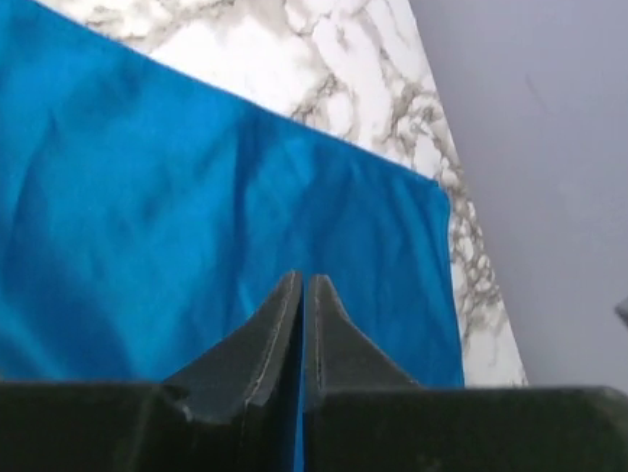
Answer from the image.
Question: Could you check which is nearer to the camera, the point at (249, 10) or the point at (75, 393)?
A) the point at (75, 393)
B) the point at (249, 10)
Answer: A

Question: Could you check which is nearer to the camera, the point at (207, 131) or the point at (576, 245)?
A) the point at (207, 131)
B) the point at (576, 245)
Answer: A

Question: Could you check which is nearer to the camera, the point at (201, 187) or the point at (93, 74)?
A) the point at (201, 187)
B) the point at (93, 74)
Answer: B

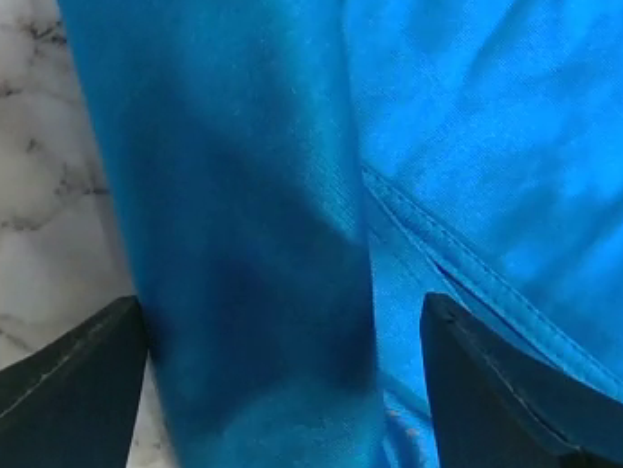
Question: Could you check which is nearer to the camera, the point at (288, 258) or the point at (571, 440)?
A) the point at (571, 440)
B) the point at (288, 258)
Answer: A

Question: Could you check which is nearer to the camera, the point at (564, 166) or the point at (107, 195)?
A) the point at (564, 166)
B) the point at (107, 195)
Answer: B

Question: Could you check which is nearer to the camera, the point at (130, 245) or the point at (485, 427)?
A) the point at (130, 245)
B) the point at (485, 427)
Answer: B

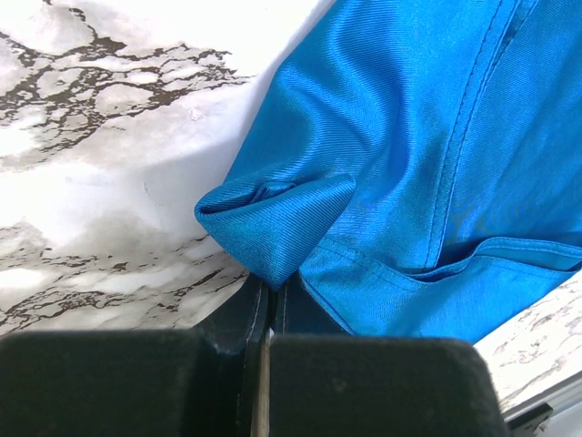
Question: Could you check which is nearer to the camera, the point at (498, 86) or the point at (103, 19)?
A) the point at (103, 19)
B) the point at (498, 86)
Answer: A

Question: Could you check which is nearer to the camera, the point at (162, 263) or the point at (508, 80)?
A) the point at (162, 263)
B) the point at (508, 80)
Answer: A

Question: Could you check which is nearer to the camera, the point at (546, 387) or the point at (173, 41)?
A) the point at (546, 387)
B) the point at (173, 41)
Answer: B

